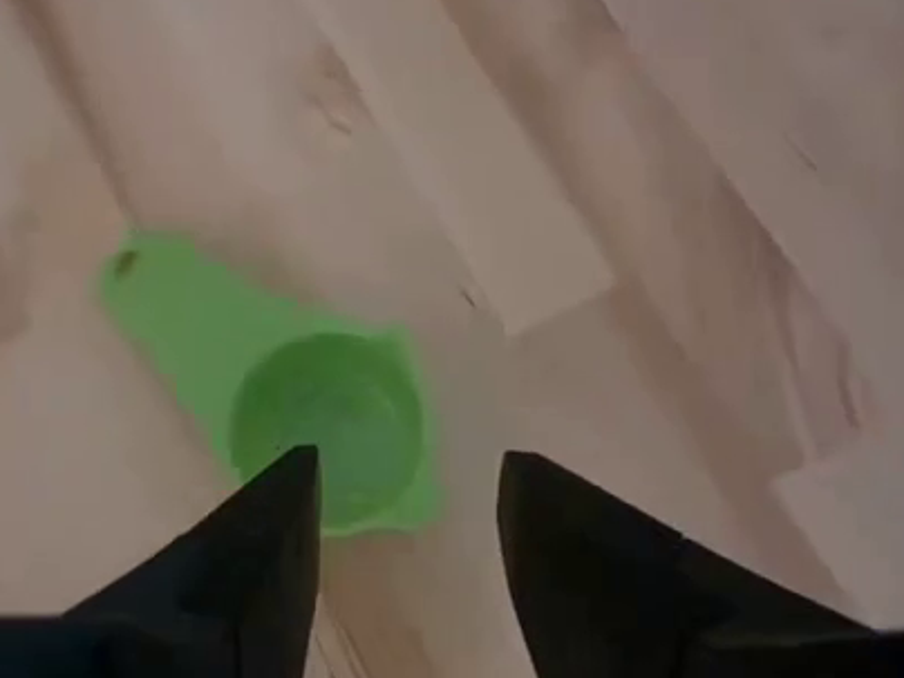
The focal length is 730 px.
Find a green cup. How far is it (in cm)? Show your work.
Pixel: (289, 377)
Edges: (235, 473), (305, 310)
Size in the image = sqrt((305 - 235)^2 + (473 - 310)^2) = 177 px
Real size ≈ 5.2 cm
Distance from the camera = focal length * real size / size in the image = 730 * 5.2 / 177 = 21.4 cm
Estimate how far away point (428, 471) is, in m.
0.21
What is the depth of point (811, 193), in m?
0.24
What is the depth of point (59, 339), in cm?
24.8
